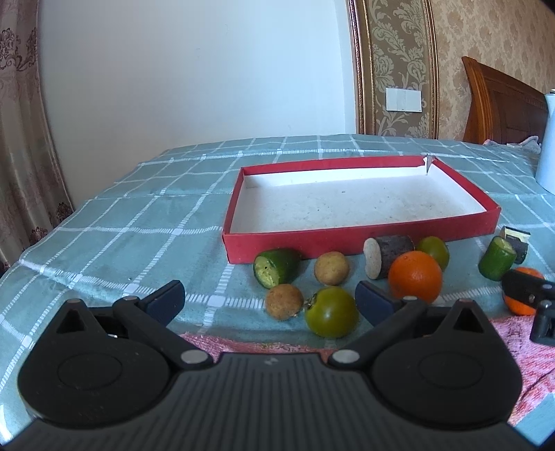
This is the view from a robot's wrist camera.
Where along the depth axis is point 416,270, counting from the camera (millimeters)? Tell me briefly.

From where the picture was taken, point 416,270 is about 152 mm away.

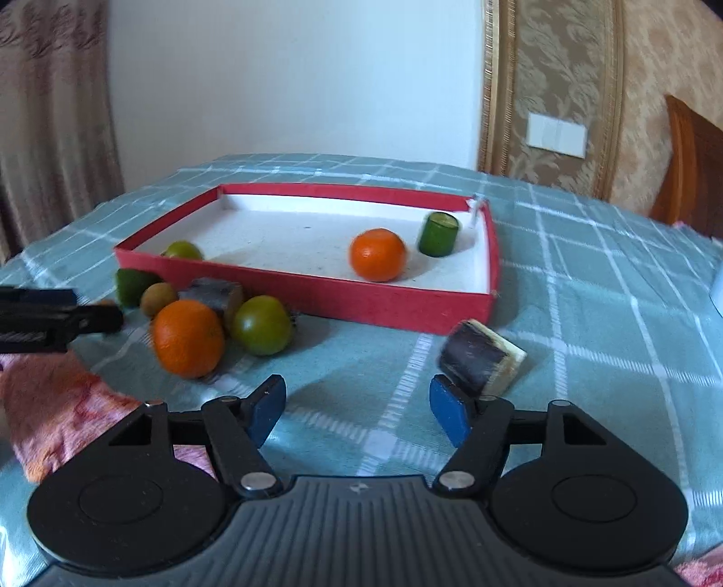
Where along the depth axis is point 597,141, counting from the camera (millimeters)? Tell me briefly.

From where the picture was taken, point 597,141 is about 670 mm away.

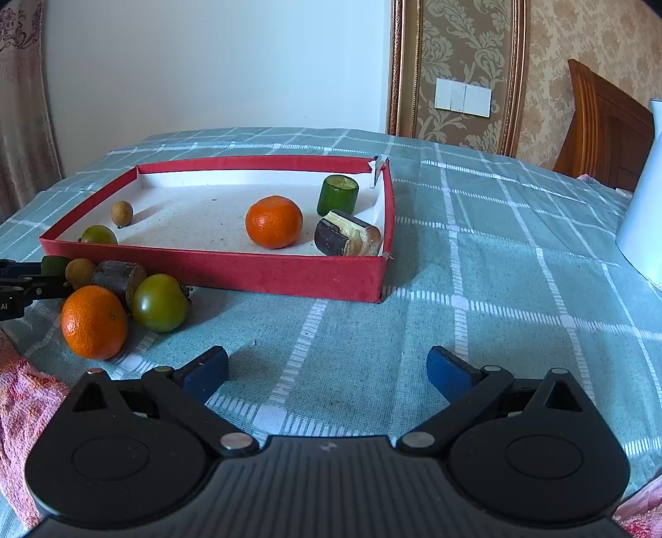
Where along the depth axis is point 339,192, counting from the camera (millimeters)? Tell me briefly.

From where the picture was taken, point 339,192 is about 259 mm away.

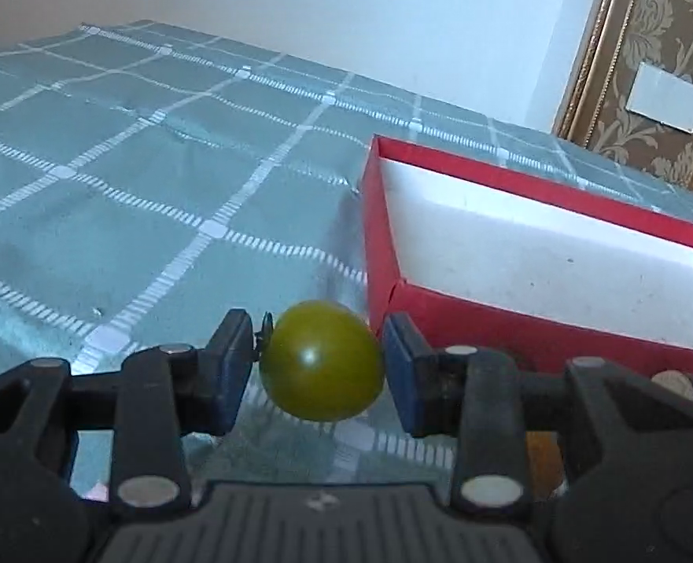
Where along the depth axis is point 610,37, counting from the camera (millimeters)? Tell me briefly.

From where the picture was taken, point 610,37 is about 828 mm away.

